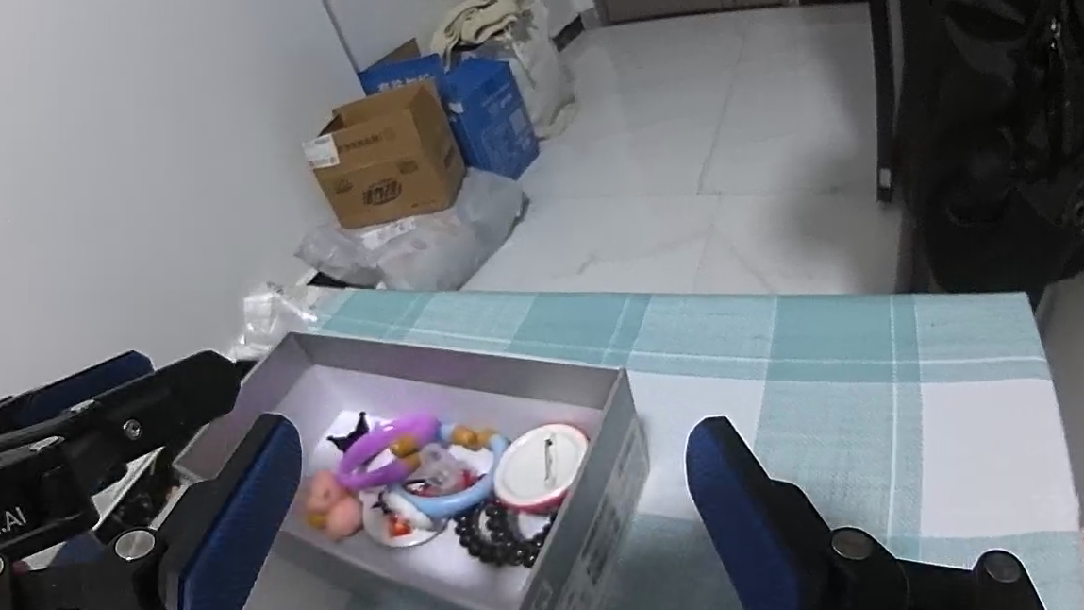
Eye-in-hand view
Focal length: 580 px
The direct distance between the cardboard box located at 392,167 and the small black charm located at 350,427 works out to 34.0 inches.
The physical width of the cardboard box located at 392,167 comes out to 11.6 inches.
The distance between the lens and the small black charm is 11.8 inches.
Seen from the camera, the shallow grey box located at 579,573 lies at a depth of 6.5 inches.
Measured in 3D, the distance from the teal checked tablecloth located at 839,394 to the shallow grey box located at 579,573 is 5.4 inches.
